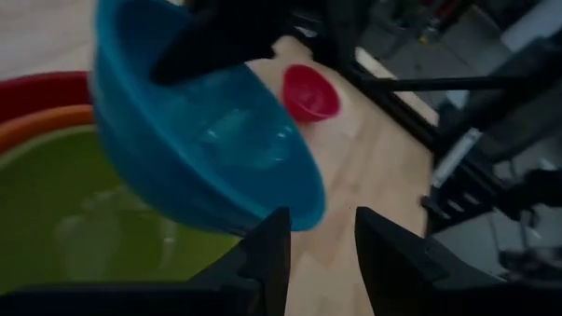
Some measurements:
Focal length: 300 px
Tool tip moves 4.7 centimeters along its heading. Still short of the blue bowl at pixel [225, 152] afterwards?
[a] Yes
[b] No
a
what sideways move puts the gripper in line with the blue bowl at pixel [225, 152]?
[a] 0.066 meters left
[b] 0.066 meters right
a
